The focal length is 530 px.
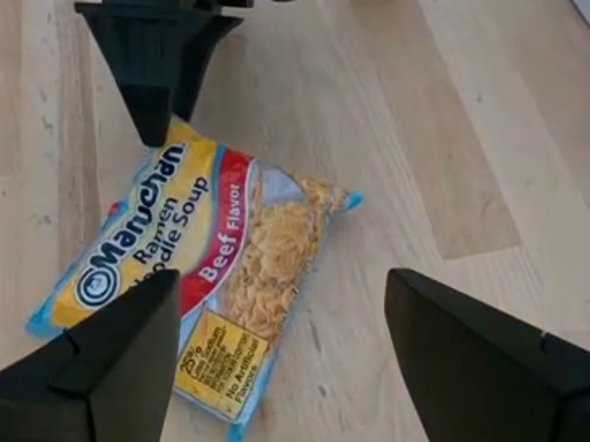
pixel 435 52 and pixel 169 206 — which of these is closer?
pixel 169 206

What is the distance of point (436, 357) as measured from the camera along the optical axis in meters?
0.089

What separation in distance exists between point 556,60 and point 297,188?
21.9 centimetres

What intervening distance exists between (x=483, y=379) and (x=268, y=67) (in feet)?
0.980

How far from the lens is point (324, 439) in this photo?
0.260 meters

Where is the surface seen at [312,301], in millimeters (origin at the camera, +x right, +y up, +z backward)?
(8, -43, -286)

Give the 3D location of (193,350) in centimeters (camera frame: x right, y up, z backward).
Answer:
(-4.6, -5.9, -23.6)

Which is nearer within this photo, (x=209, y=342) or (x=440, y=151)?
(x=209, y=342)

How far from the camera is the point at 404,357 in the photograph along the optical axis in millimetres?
101

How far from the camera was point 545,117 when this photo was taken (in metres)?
0.349

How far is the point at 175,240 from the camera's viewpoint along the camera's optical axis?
250 mm

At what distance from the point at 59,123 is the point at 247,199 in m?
0.144

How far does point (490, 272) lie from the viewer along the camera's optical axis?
11.94 inches

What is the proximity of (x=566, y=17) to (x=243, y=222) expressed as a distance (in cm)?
28.9

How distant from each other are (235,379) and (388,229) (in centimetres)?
12.5

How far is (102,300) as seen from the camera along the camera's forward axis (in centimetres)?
23.9

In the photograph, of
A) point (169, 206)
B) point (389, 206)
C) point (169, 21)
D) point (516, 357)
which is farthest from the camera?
point (389, 206)

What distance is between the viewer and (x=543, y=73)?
0.363m

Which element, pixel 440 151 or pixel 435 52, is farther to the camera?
pixel 435 52

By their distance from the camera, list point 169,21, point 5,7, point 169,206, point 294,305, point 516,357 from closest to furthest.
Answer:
point 516,357 → point 169,21 → point 169,206 → point 294,305 → point 5,7

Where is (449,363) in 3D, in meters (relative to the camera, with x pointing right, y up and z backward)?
(0.024, -0.022, -0.085)

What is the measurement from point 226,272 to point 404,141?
0.493ft

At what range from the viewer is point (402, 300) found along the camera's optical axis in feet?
0.331
